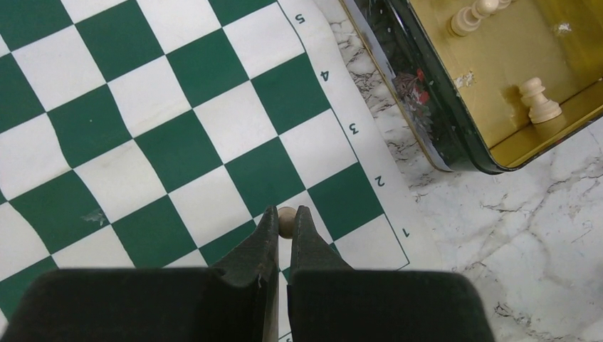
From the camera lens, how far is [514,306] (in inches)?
8.13

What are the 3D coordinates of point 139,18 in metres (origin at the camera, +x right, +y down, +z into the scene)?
(-0.094, -0.088, 0.179)

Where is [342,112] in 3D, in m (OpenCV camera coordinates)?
(0.025, -0.036, 0.191)

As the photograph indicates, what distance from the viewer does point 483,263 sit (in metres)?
0.204

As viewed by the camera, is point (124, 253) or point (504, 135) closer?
point (124, 253)

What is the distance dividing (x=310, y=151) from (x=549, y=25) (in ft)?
0.599

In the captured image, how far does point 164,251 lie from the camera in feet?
0.597

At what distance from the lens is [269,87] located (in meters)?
0.187

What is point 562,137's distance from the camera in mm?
149

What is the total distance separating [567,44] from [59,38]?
1.041ft

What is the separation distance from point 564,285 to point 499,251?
56 millimetres

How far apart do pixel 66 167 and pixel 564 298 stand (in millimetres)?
333

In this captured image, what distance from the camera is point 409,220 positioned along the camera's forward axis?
0.197 meters

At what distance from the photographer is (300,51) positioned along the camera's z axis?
18.7cm

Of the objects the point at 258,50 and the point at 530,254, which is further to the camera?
the point at 530,254

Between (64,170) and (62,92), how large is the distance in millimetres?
45

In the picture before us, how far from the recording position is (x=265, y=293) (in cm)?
5.7

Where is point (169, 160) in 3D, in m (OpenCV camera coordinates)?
(-0.078, -0.006, 0.181)

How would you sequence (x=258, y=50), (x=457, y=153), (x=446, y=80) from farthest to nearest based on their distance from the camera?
(x=258, y=50)
(x=457, y=153)
(x=446, y=80)

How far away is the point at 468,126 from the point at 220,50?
0.143 metres

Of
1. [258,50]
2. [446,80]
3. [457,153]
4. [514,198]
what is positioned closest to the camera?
[446,80]

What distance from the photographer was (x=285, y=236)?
104 millimetres

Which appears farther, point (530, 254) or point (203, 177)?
point (530, 254)
